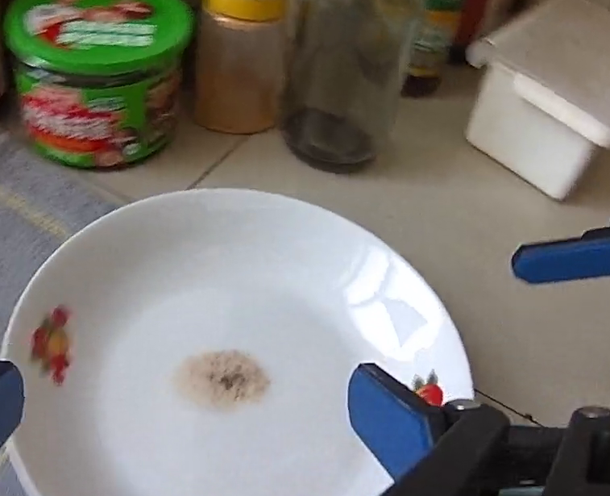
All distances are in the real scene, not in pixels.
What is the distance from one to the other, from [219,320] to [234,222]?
0.150 ft

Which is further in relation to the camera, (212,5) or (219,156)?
(219,156)

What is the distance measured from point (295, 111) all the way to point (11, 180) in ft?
0.565

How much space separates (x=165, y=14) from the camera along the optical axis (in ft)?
1.048

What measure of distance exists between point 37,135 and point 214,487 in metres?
0.226

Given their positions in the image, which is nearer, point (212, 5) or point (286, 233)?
point (286, 233)

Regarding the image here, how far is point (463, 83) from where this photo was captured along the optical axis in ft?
1.594

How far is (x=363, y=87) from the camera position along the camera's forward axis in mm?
327

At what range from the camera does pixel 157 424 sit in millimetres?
233

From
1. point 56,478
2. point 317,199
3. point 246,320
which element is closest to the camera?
point 56,478

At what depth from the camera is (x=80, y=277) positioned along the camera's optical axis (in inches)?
9.39

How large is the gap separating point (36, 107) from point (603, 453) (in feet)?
1.039

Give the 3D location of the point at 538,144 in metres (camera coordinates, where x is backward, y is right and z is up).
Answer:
(-0.379, 0.160, 0.067)

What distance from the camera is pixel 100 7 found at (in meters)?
0.310

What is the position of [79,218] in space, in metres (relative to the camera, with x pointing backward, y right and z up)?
(-0.302, -0.120, 0.016)

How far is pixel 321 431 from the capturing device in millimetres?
245

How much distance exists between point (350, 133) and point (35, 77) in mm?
182

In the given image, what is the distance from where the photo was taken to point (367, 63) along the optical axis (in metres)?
0.315

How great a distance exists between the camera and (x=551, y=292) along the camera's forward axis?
33.9 centimetres

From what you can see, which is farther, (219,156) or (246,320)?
(219,156)

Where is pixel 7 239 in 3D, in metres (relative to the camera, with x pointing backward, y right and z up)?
(-0.283, -0.153, 0.004)

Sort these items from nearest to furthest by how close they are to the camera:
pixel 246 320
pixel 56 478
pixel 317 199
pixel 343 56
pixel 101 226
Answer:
pixel 56 478
pixel 101 226
pixel 246 320
pixel 343 56
pixel 317 199

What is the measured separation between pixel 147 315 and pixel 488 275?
0.637 feet
